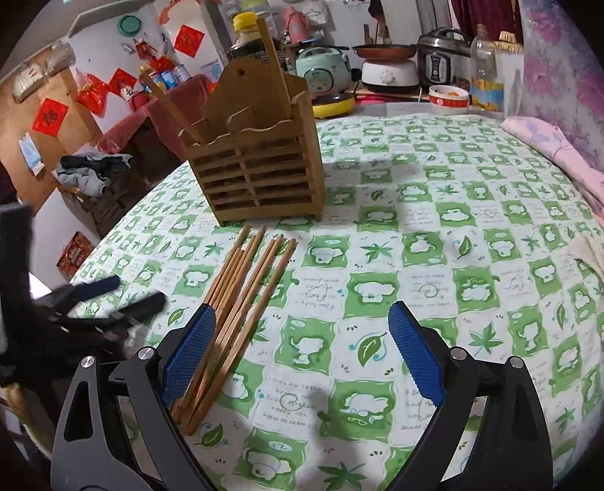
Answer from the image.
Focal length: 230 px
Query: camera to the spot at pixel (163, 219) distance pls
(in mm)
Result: 359 millimeters
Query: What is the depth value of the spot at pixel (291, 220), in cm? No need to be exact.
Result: 27 centimeters
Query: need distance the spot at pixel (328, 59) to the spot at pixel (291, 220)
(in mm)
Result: 760 millimeters
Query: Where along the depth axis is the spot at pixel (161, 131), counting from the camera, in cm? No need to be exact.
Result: 130 centimeters
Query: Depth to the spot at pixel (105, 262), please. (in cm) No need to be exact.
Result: 31 centimeters
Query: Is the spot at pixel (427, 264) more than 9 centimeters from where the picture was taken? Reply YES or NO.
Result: YES
